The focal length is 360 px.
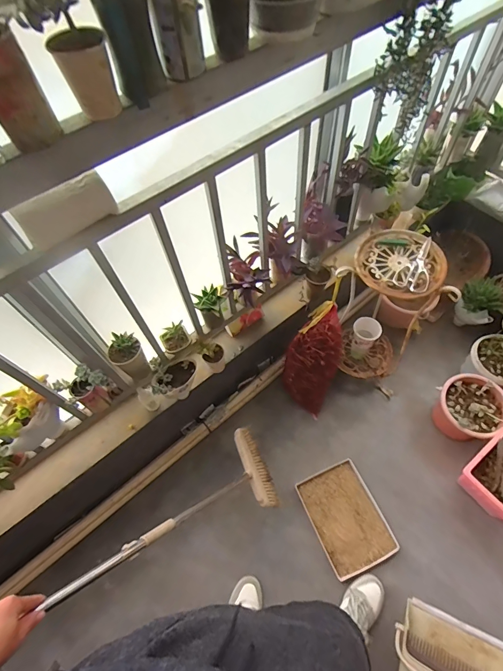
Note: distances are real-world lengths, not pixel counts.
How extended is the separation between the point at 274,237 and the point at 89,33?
65.5 cm

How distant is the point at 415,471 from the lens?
1.178 meters

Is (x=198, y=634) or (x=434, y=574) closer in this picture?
(x=198, y=634)

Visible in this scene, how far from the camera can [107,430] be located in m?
1.056

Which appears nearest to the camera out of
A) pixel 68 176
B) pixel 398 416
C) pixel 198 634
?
pixel 198 634

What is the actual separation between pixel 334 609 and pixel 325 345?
0.665m

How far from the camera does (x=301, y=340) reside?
1144 millimetres

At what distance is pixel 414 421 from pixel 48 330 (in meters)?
1.185

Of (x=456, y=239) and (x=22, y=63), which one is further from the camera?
(x=456, y=239)

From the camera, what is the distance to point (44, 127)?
447 millimetres

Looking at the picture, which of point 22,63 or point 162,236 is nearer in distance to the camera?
point 22,63

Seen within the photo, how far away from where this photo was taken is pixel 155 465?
121.9 cm

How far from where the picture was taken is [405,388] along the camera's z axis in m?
1.339

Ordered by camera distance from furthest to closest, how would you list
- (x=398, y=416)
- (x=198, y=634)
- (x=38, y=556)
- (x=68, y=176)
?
(x=398, y=416)
(x=38, y=556)
(x=68, y=176)
(x=198, y=634)

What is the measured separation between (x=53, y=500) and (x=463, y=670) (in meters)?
1.101

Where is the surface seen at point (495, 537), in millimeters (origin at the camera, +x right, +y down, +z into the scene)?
(752, 622, 1103)

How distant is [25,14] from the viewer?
377 mm

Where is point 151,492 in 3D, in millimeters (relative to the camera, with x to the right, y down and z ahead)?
(-331, 518, 1181)

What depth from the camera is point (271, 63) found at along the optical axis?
608 millimetres

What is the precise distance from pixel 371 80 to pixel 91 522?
1.415 m

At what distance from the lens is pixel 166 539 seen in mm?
1116

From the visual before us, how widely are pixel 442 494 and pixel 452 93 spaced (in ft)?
4.139

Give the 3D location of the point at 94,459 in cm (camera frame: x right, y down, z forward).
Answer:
(-44.5, 35.3, 101.7)
